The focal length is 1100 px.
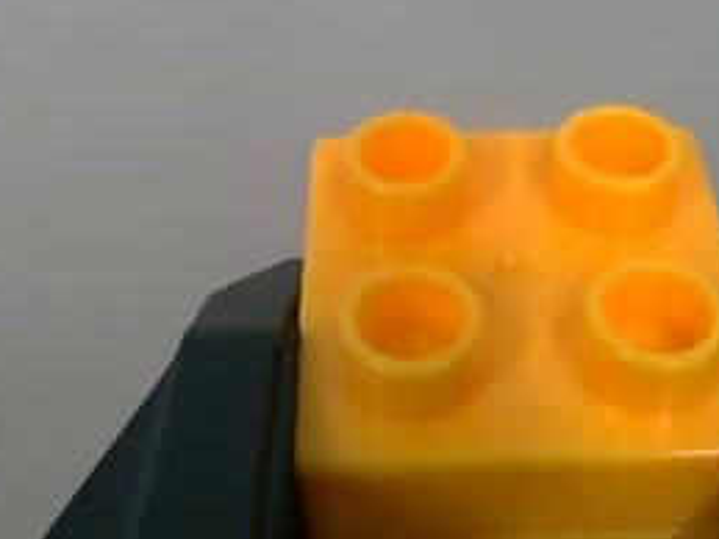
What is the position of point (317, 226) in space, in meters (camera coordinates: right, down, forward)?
(-0.003, -0.003, 0.083)

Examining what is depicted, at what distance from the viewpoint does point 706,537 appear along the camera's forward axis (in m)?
0.075

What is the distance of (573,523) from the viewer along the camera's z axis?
0.241 feet

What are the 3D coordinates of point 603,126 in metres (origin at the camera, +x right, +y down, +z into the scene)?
(0.019, -0.011, 0.083)

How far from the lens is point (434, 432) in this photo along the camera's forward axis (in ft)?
0.229

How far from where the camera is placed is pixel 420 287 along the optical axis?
74 mm

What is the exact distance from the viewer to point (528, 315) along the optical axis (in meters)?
0.076

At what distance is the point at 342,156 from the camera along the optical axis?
0.083 m

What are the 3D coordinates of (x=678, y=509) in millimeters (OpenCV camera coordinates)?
(21, 16, 72)

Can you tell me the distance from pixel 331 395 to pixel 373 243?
1.4cm

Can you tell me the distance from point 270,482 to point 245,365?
0.034 ft

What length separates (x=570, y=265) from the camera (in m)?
0.079

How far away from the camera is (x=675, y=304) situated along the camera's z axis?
73 mm

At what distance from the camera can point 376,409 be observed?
70mm
